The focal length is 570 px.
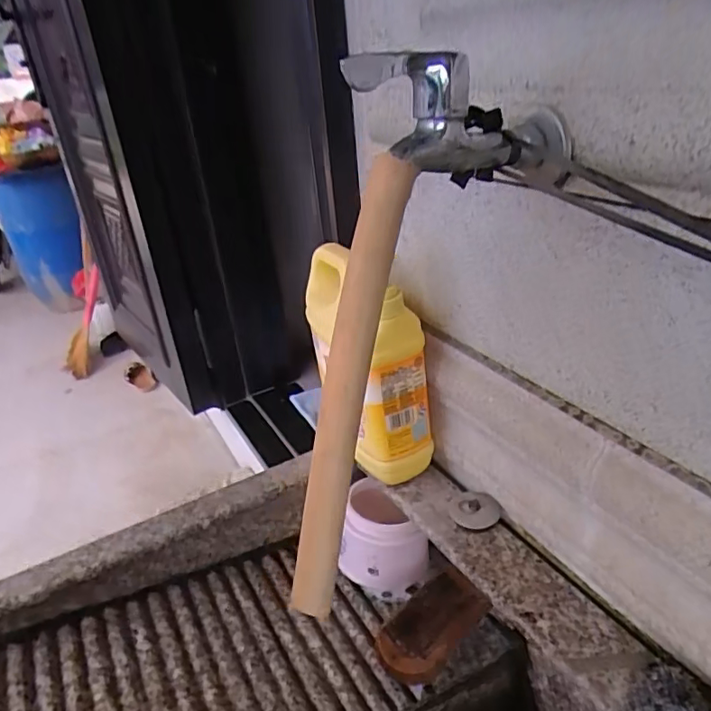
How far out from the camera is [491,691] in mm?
543

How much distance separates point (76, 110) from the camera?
1.580 m

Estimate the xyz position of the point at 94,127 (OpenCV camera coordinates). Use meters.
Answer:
(-0.731, -0.638, 1.582)

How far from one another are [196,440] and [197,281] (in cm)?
74.7

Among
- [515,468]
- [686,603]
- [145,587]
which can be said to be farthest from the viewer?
[145,587]

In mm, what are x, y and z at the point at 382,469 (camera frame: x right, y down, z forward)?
(26, 112, 557)

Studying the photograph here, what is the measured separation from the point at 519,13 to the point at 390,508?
467 mm

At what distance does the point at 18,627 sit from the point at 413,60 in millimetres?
565

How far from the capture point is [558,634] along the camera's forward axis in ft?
1.386

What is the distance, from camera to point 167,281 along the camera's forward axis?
1.470 m

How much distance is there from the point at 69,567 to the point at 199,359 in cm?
110.1

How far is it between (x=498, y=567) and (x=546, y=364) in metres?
0.183

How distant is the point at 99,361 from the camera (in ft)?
8.285

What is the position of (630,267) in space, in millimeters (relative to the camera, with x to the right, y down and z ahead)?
(164, -53, 338)

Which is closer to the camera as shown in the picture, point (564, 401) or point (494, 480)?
point (564, 401)

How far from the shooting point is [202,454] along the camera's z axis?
6.495ft

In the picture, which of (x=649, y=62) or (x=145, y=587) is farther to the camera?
(x=145, y=587)

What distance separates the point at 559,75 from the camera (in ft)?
1.045

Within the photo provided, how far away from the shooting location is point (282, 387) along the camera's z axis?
67.11 inches

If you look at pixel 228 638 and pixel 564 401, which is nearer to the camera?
pixel 564 401

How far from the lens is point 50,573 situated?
504 mm

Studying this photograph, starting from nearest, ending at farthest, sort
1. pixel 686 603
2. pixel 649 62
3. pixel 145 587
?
pixel 649 62, pixel 686 603, pixel 145 587

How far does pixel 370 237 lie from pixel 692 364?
198 mm
